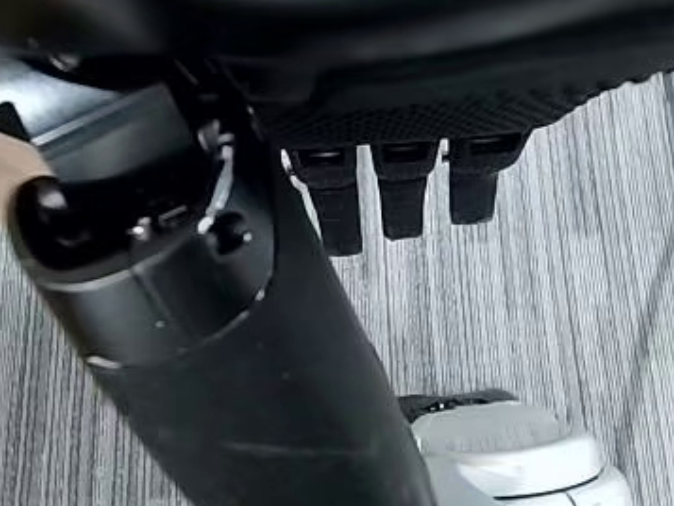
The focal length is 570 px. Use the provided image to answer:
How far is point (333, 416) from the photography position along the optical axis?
0.07 m

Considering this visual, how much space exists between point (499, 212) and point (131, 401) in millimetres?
601

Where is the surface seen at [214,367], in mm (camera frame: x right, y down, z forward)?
(-14, 13, 63)

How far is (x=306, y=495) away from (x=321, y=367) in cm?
2.3

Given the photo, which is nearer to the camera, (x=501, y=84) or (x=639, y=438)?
(x=501, y=84)

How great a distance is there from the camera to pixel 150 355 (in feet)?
0.20

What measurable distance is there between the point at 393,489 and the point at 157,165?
0.06 meters

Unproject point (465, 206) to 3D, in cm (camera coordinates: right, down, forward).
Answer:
(3.3, -1.2, 14.7)

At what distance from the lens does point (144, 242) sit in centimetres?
5.6

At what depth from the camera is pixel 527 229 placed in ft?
2.04

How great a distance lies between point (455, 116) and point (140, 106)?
1.33 inches

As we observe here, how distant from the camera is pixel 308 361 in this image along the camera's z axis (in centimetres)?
6.7

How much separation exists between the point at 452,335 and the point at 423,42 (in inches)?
22.39

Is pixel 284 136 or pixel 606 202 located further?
pixel 606 202

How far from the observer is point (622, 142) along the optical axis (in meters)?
0.64

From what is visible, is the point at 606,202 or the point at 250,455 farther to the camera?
the point at 606,202

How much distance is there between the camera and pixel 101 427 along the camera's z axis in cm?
59.6

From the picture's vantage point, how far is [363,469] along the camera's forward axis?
78mm

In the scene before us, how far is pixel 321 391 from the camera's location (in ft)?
0.23

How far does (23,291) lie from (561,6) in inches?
27.62

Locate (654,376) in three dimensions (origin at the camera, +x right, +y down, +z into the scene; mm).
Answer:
(323, 126, 569)
